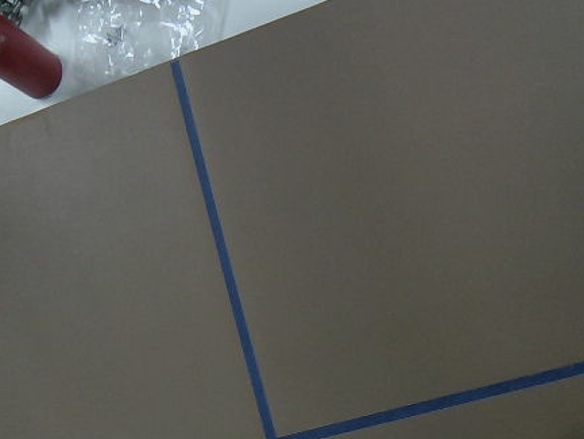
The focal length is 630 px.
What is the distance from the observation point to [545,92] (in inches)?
22.19

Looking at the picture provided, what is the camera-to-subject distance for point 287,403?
1.842 feet

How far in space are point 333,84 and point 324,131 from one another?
0.047 metres

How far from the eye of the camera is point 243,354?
1.902 ft

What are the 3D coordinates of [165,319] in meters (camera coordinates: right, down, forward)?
(-0.123, 0.097, 0.604)

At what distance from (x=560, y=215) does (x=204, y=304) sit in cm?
33.0

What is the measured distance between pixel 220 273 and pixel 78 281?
0.151m

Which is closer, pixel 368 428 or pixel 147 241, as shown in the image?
pixel 368 428

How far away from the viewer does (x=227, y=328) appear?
58.8 centimetres

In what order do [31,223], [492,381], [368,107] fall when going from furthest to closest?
[31,223]
[368,107]
[492,381]

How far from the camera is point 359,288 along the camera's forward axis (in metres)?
0.567

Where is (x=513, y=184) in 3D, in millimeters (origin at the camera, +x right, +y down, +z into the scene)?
(194, -30, 554)

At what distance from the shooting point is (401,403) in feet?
1.769

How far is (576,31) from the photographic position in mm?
568

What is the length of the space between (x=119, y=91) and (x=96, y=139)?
0.056 metres

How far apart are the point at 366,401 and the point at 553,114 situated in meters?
0.302

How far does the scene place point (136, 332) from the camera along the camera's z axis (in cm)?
60.8

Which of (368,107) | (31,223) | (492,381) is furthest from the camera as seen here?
(31,223)

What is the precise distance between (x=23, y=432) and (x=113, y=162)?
0.941ft

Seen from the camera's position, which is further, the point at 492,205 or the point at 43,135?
the point at 43,135

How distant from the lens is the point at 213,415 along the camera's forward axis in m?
0.575

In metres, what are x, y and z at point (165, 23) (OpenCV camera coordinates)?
(-0.153, -0.235, 0.773)
